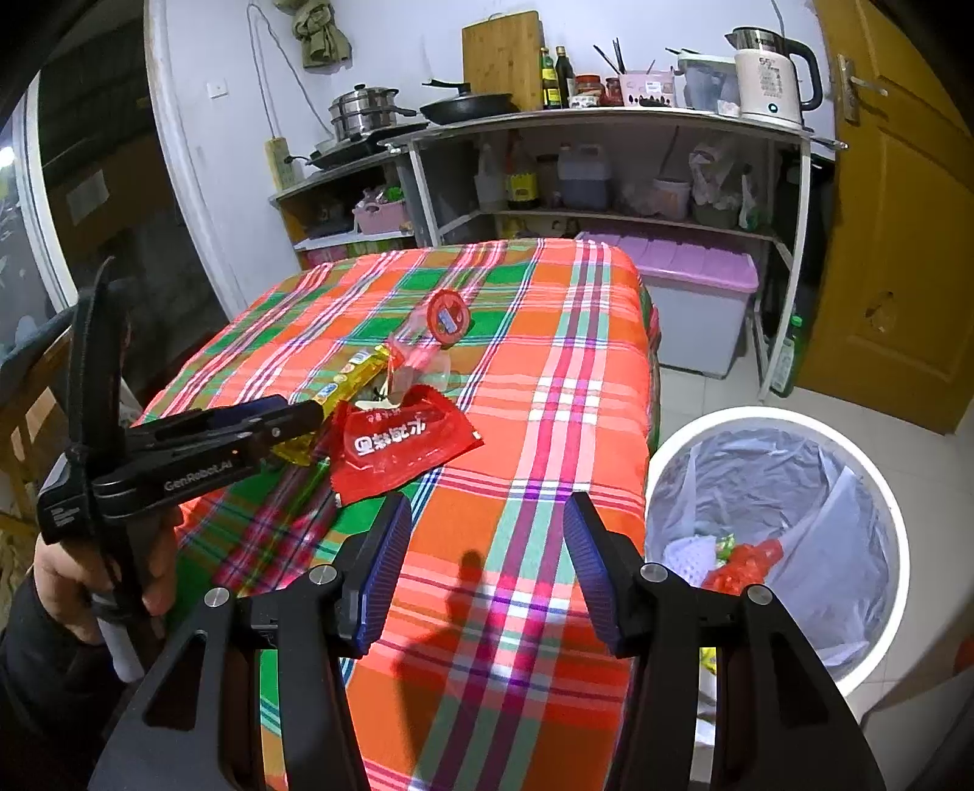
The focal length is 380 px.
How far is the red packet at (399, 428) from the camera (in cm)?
24.7
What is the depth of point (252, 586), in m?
0.17
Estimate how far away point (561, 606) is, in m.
0.14
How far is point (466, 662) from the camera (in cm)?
13.2
